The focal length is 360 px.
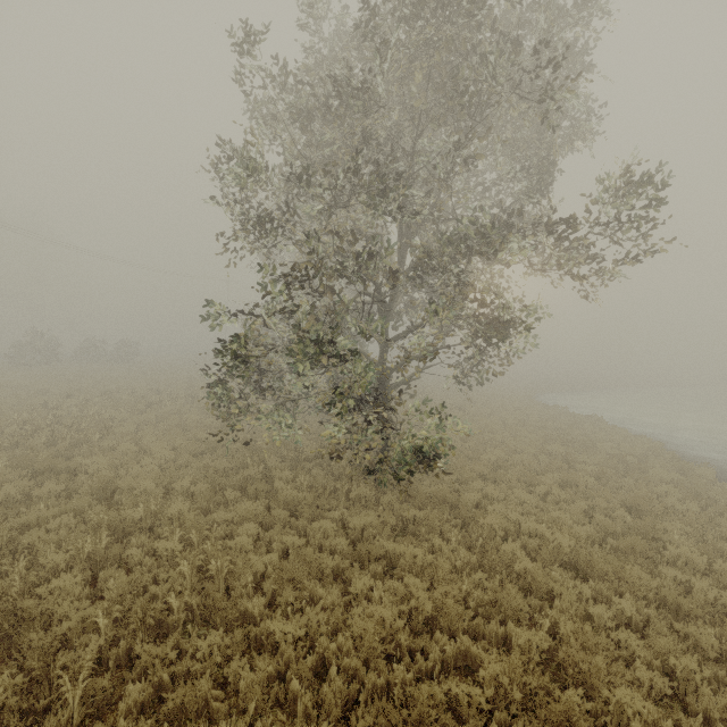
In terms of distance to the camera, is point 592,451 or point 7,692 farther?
point 592,451

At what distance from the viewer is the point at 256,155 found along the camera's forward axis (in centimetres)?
631

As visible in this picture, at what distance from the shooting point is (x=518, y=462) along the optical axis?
13945mm

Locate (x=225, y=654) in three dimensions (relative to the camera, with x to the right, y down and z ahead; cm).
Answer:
(-194, 410, 512)

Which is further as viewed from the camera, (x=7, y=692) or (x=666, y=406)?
(x=666, y=406)

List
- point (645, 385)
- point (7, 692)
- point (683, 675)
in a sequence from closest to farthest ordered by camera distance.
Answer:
1. point (7, 692)
2. point (683, 675)
3. point (645, 385)

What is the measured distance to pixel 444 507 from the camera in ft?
31.9

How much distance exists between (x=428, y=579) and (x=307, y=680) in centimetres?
298

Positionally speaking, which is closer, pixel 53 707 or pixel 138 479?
pixel 53 707

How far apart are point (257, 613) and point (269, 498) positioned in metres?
4.48

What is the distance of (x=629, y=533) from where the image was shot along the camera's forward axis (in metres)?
9.68

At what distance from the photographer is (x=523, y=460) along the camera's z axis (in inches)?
559

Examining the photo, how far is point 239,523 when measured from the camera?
27.9 ft

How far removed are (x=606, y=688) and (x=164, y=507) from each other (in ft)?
29.9

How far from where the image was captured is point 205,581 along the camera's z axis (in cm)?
671

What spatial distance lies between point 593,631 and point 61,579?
8417 millimetres

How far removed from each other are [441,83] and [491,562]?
956cm

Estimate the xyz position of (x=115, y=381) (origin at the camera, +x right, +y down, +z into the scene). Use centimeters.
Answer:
(-1757, 125, 2573)

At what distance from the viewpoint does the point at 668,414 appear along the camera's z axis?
3194cm

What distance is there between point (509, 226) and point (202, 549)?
9680mm

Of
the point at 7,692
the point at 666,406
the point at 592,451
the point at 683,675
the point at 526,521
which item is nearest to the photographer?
the point at 7,692

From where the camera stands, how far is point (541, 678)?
15.5 feet
